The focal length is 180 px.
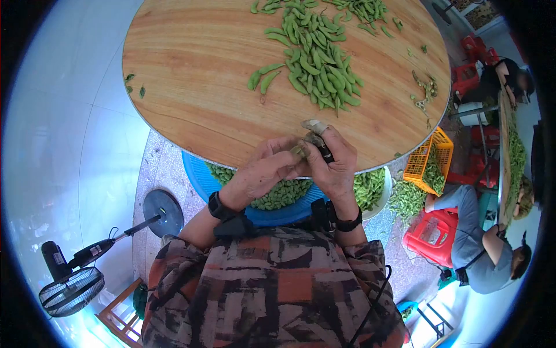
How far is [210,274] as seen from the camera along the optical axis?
8.63 inches

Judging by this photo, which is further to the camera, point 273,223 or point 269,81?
point 273,223

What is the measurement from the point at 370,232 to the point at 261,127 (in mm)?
1183

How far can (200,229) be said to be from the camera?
298 millimetres

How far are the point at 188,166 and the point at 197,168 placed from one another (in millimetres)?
25

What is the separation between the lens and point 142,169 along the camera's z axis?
1086 millimetres

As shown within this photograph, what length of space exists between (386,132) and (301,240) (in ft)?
0.917

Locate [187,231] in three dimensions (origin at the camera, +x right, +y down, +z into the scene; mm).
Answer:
(-172, 125, 300)

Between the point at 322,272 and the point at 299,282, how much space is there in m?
0.042

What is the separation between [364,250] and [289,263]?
0.176 metres

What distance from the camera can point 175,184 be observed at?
1085 mm

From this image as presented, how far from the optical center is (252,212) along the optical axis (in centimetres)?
42.4

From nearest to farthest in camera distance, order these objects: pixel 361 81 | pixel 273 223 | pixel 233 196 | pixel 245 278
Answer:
pixel 245 278, pixel 233 196, pixel 361 81, pixel 273 223

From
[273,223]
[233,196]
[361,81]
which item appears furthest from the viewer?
[273,223]

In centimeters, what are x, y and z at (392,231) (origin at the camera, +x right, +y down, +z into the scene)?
(90.1, 49.7, 108.4)

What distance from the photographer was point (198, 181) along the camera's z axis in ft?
1.238

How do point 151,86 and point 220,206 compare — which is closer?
point 220,206

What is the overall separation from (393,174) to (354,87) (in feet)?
3.371

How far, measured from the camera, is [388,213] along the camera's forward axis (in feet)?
3.534

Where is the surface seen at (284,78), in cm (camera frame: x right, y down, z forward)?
(1.7, -17.0, 31.3)

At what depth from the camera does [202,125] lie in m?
0.323

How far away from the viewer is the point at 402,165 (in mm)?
1062

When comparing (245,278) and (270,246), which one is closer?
(245,278)
